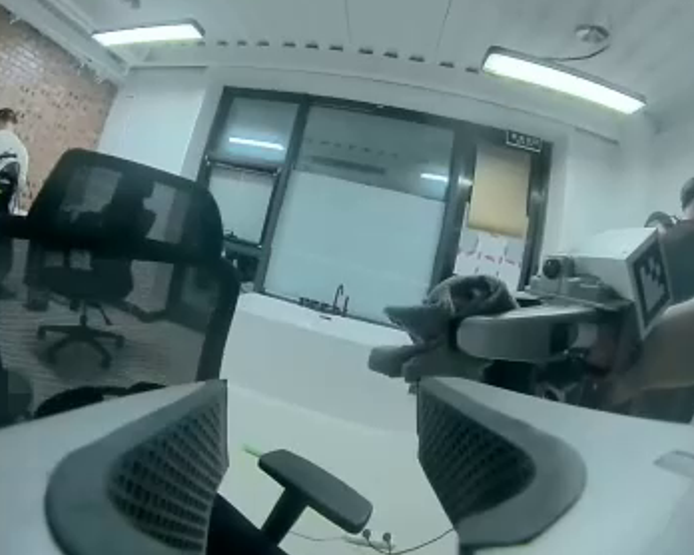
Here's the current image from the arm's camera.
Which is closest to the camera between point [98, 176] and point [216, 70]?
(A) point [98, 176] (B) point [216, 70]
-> A
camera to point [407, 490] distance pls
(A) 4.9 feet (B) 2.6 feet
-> A
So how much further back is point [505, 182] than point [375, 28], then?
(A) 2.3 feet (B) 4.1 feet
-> A
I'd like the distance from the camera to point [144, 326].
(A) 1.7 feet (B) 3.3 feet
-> A
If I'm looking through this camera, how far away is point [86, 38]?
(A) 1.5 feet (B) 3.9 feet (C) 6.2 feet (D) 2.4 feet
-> C
